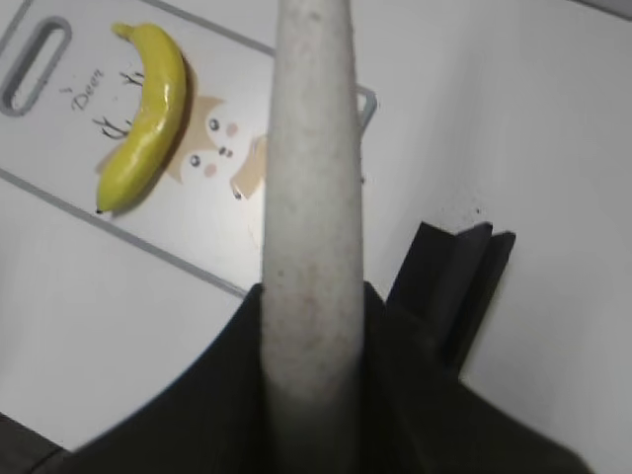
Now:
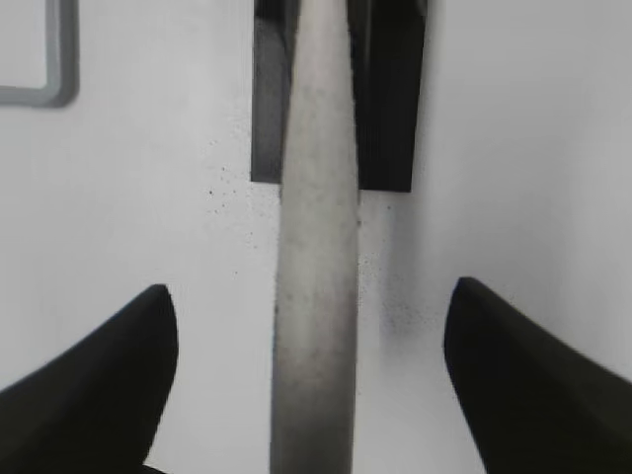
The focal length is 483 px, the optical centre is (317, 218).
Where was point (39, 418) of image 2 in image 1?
on the gripper
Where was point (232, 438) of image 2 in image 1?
out of view
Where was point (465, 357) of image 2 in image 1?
on the gripper
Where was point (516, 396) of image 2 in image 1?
on the gripper
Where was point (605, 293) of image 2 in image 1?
out of view
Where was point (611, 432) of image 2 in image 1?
on the gripper
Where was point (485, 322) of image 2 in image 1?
on the gripper
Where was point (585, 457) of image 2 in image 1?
on the gripper
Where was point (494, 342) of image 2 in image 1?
on the gripper
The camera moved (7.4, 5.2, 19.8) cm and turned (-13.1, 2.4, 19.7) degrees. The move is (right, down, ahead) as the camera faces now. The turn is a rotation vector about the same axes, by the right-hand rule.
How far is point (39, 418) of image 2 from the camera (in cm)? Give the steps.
Match in image 1: it moves with the camera, so can't triangulate
Depth ≈ 6.7 cm
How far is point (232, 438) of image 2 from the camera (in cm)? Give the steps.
Match in image 1: out of view, so can't triangulate
Depth ≈ 26.7 cm
